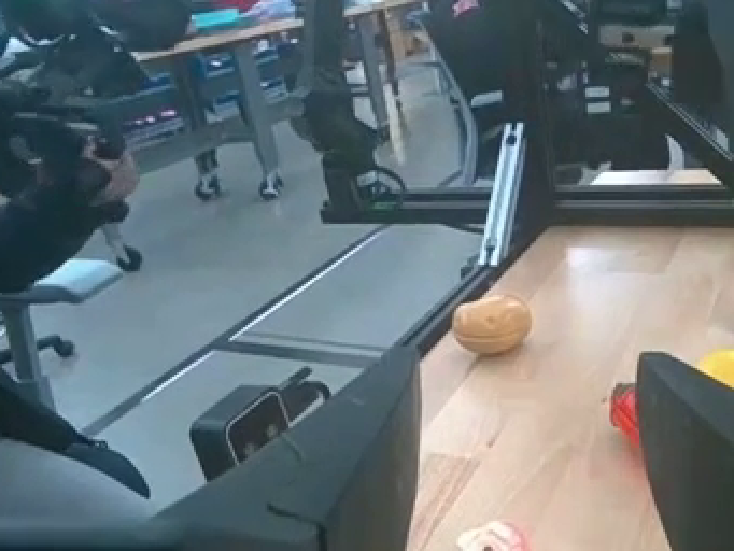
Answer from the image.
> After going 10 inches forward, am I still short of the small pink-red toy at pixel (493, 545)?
Nope.
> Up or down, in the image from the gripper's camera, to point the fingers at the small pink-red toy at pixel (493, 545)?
Down.
